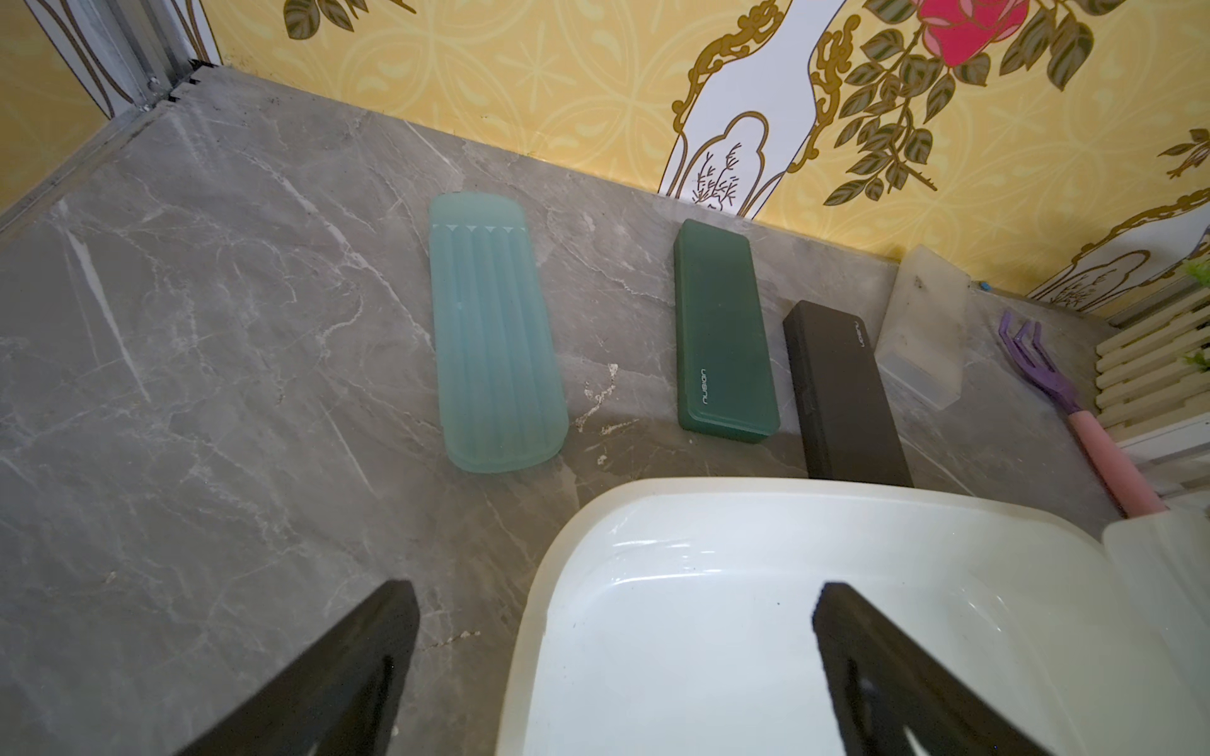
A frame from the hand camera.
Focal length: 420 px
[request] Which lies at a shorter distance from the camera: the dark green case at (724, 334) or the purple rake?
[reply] The dark green case
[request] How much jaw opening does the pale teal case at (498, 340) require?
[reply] 8.0 centimetres
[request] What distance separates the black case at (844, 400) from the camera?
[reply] 33.2 centimetres
